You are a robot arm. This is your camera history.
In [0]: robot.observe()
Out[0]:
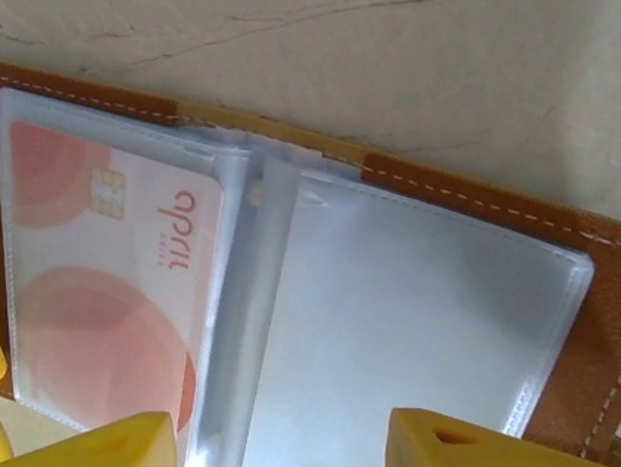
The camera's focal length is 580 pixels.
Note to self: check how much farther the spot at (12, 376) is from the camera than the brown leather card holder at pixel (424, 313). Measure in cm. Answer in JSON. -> {"result_cm": 4.8}
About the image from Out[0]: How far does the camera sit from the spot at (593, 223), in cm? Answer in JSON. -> {"result_cm": 10.2}
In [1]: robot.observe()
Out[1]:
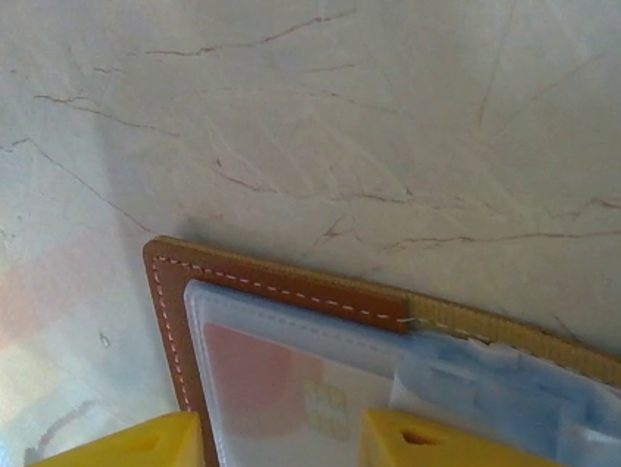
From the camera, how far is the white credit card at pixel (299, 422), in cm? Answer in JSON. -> {"result_cm": 10.9}
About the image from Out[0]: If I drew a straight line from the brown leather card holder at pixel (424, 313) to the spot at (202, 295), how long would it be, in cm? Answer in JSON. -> {"result_cm": 4.9}
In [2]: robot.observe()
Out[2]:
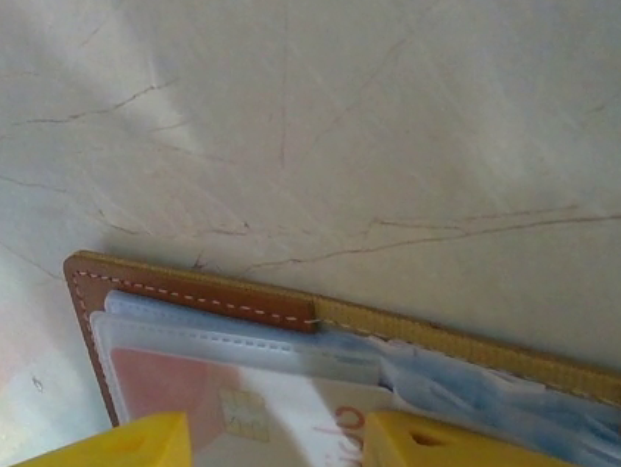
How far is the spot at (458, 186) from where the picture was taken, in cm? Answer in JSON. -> {"result_cm": 7.2}
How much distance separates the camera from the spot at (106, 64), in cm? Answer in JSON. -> {"result_cm": 9.3}
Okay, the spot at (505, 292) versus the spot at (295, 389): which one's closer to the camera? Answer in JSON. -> {"result": "spot at (505, 292)"}
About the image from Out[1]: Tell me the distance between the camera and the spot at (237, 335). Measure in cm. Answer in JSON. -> {"result_cm": 11.0}
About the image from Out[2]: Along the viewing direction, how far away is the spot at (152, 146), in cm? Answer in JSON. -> {"result_cm": 9.7}
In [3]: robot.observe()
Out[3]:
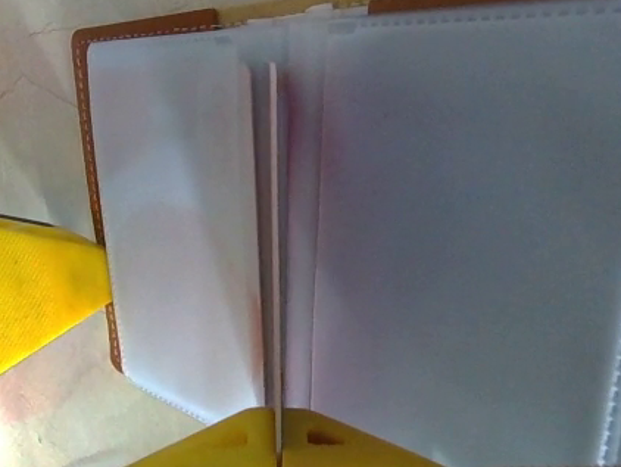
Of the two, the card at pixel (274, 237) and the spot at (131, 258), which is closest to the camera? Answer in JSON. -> {"result": "card at pixel (274, 237)"}
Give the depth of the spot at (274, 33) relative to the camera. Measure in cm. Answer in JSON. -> {"result_cm": 10.4}
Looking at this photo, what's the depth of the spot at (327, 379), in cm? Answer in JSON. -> {"result_cm": 11.2}
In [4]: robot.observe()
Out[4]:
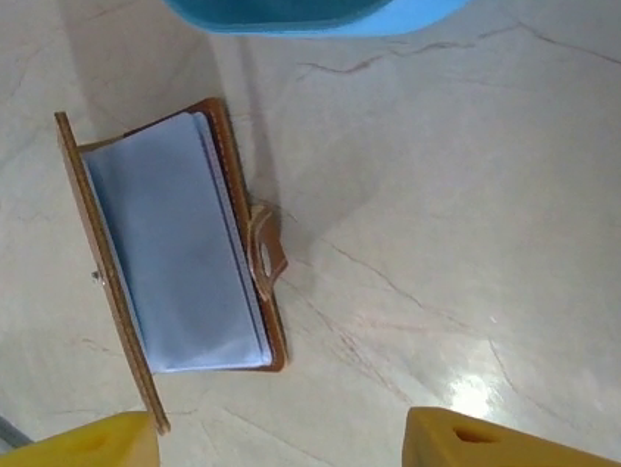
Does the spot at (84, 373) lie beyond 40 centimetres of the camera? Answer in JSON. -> {"result": false}
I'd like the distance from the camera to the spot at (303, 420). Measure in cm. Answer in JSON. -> {"result_cm": 21.9}
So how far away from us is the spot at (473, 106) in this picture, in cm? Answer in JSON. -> {"result_cm": 16.0}
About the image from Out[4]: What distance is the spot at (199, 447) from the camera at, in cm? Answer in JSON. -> {"result_cm": 25.9}
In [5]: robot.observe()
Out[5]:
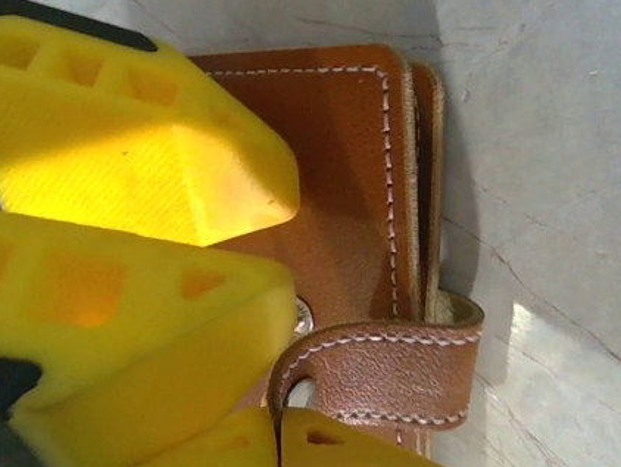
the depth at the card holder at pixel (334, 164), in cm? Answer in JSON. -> {"result_cm": 9.9}
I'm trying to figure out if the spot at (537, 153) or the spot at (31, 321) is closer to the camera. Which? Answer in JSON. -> {"result": "spot at (31, 321)"}
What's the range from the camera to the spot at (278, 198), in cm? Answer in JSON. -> {"result_cm": 10.3}
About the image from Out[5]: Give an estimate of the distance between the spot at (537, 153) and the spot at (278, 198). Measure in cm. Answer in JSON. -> {"result_cm": 4.3}
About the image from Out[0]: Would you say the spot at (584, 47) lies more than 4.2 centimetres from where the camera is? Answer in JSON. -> {"result": true}
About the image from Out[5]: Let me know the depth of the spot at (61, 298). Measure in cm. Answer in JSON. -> {"result_cm": 6.6}
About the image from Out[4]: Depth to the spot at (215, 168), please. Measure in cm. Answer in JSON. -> {"result_cm": 20.3}
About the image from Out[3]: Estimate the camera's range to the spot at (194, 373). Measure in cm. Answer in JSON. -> {"result_cm": 14.1}
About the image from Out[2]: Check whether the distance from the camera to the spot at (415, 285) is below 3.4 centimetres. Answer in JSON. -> {"result": false}
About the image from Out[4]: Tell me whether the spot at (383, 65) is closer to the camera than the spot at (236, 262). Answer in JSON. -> {"result": true}
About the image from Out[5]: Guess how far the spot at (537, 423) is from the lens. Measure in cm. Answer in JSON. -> {"result_cm": 10.9}
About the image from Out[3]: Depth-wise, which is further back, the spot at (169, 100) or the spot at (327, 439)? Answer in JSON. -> {"result": "spot at (169, 100)"}
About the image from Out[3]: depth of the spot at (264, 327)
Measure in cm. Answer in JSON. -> {"result_cm": 12.1}
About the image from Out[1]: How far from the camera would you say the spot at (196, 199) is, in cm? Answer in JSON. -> {"result_cm": 11.1}
